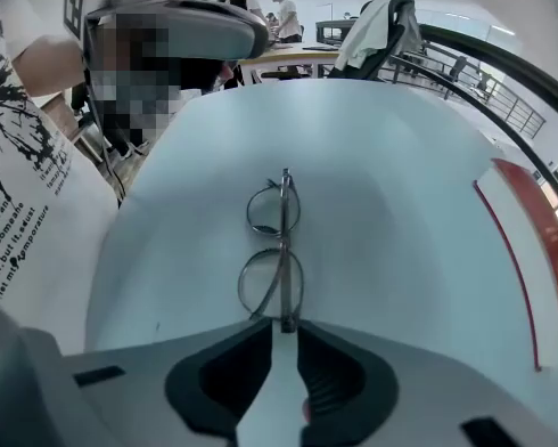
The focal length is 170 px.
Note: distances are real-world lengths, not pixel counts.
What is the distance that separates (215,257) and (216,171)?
0.397 feet

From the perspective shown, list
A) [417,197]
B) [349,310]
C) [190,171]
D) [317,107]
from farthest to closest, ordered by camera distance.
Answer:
[317,107]
[190,171]
[417,197]
[349,310]

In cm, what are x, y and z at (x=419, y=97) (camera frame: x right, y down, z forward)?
(39.5, -37.4, 34.8)

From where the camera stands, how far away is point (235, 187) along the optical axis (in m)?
0.199

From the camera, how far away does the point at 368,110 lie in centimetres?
28.6

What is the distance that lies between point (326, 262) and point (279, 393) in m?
0.108

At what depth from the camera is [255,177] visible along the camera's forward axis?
204mm

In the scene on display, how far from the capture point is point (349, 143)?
0.225 metres

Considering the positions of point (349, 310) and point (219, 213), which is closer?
point (349, 310)

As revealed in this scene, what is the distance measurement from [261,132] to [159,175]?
171mm

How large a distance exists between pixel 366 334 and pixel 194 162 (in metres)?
0.295

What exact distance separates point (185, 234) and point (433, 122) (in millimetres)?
495

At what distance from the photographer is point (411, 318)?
104 mm

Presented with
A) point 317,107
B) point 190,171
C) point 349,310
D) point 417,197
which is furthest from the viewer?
point 317,107

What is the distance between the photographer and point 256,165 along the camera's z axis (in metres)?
0.216

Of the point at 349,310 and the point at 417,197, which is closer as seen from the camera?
the point at 349,310

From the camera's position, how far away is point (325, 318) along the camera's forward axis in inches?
4.57

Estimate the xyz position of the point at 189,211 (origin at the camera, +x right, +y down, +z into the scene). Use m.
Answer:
(-0.103, -0.015, 0.189)

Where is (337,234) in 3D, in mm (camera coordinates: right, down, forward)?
(54, 10, 152)

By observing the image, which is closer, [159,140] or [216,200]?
[216,200]

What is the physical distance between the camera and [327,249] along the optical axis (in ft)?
0.480

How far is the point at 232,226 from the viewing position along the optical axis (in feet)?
0.559

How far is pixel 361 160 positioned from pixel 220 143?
21.2 cm
